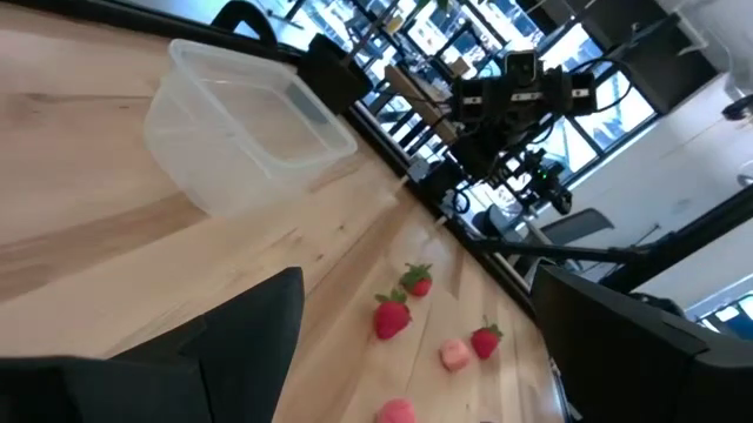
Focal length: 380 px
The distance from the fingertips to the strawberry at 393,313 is 0.261 m.
